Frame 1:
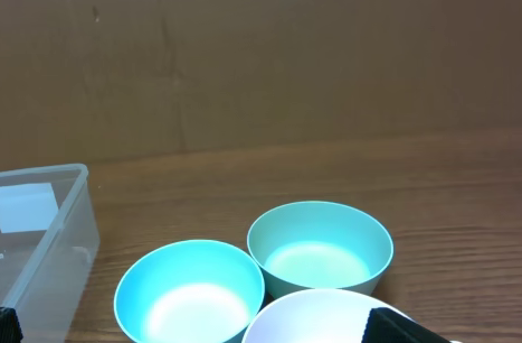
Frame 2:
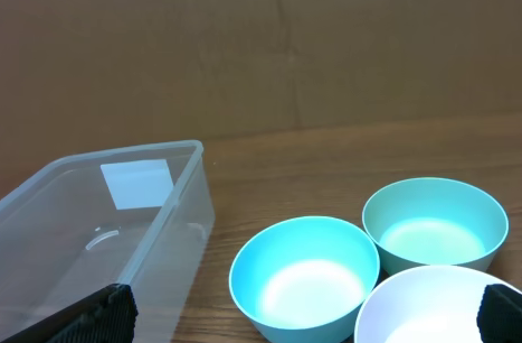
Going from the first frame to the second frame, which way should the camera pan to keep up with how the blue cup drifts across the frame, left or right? Right
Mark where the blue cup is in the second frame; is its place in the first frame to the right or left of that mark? Left
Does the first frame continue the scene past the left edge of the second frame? No
